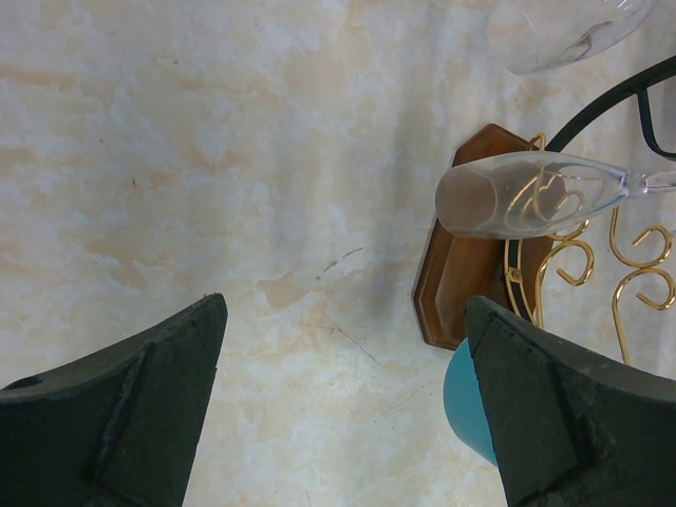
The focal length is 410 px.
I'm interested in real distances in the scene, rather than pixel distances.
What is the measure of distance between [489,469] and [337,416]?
7.51 inches

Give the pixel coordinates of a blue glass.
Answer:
(470, 407)

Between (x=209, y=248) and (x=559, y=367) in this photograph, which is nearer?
(x=559, y=367)

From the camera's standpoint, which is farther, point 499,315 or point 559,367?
point 499,315

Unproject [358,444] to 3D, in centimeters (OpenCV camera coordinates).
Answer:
(1.4, 17.1, 37.0)

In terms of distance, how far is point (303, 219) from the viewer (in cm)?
33.6

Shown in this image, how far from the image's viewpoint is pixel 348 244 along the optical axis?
352 mm

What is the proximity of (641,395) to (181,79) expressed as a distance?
321mm

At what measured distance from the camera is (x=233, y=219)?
31.6cm

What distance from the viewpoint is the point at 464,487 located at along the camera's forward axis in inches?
16.41

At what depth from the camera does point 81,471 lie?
7.1 cm

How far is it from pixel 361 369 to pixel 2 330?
26.4 centimetres

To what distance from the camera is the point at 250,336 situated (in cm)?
32.8

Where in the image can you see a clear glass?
(528, 195)

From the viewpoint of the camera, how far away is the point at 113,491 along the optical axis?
8.1 centimetres

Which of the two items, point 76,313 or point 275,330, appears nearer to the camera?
point 76,313

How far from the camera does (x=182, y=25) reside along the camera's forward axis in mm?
293

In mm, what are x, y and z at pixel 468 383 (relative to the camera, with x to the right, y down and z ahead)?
(72, 75, 236)

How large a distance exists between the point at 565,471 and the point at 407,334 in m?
0.299
